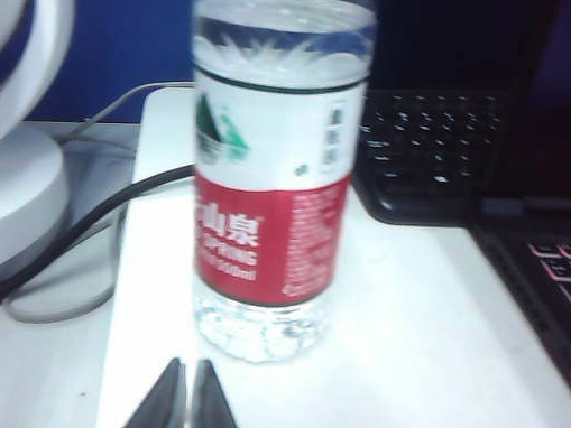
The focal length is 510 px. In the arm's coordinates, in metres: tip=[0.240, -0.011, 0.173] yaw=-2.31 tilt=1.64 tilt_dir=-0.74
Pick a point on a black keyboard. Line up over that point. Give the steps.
Black keyboard: at (426, 145)
Spot straight below the gripper: below the image
Gap right in the image ~ 0.144 m
Gap up in the image ~ 0.269 m
Image right, in the arm's axes = (cos(yaw), sin(yaw)) = (cos(-2.31), sin(-2.31)) = (-0.674, -0.739)
Image up, in the arm's axes = (-sin(yaw), cos(yaw)) = (0.739, -0.674)
Move = gap right * image right + gap up * image up = 0.144 * (-0.674, -0.739) + 0.269 * (0.739, -0.674) = (0.102, -0.288) m
New position = tip + move = (0.240, -0.011) + (0.102, -0.288) = (0.342, -0.299) m
Distance to move = sqrt(0.102**2 + (-0.288)**2) = 0.306 m
Lined up before the move (within 0.02 m)? 0.306 >= 0.02, so no
